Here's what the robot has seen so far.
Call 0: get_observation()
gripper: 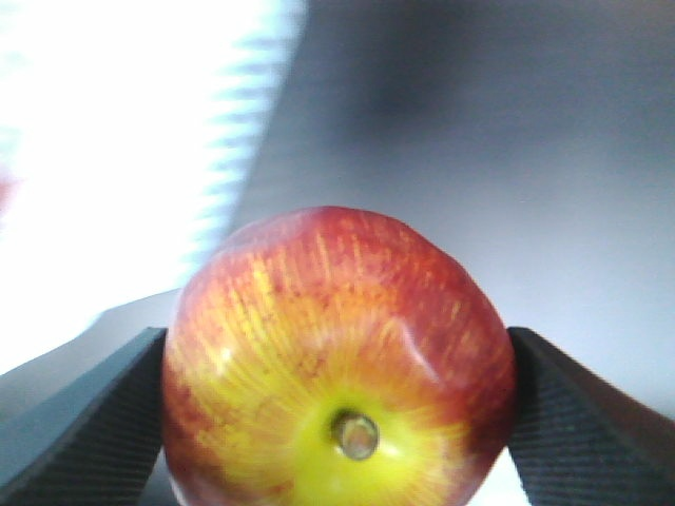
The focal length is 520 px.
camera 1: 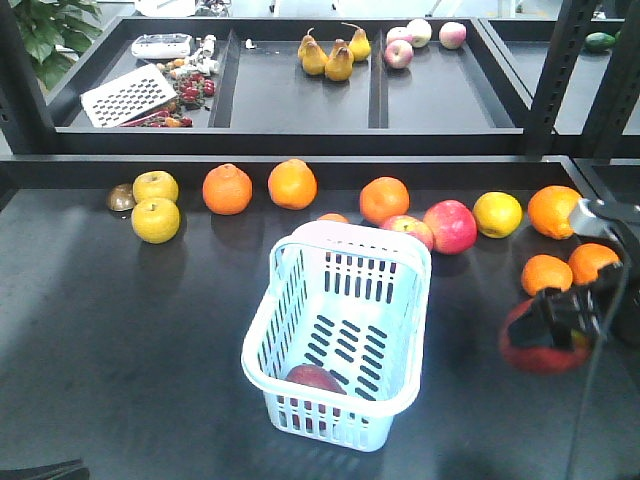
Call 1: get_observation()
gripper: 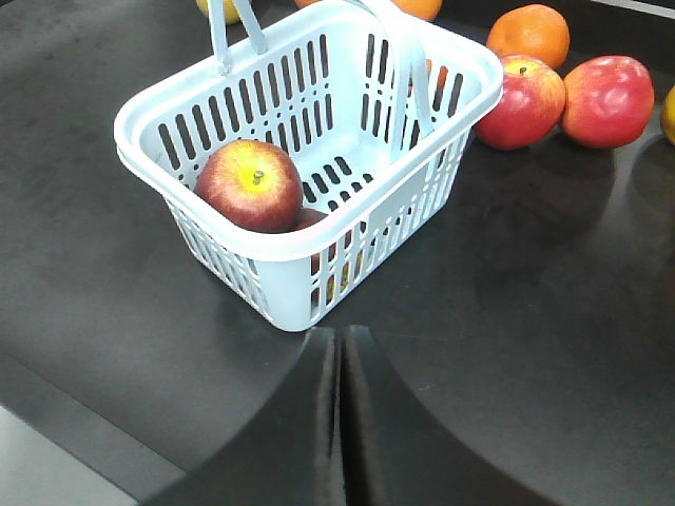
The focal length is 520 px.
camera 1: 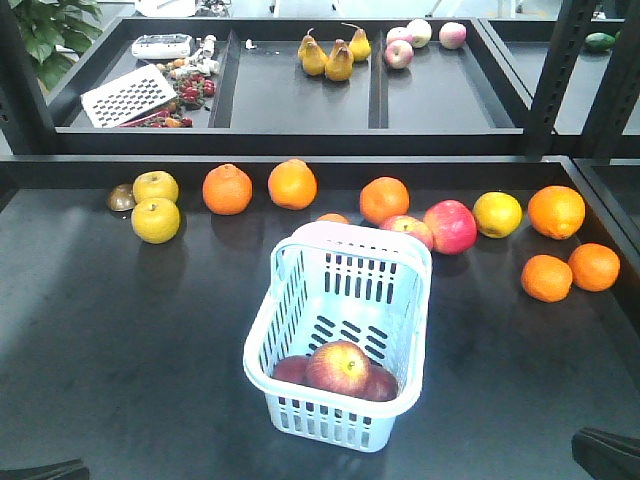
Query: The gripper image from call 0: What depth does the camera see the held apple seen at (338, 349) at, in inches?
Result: 3.7 inches
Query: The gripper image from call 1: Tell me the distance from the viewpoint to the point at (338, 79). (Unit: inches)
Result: 19.9 inches
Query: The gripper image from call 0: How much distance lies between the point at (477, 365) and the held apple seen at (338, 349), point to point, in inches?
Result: 1.1 inches
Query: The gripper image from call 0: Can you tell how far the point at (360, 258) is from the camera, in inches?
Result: 4.0 inches
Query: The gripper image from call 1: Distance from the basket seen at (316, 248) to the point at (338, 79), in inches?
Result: 10.4 inches
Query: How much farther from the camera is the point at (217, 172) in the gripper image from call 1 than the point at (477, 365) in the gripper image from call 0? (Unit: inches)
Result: 9.7 inches
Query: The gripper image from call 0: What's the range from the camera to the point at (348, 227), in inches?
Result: 4.3 inches
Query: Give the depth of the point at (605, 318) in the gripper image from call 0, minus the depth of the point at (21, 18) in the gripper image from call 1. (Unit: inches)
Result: -18.5 inches
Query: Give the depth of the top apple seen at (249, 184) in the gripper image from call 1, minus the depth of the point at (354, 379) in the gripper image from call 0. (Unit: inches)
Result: 9.9 inches
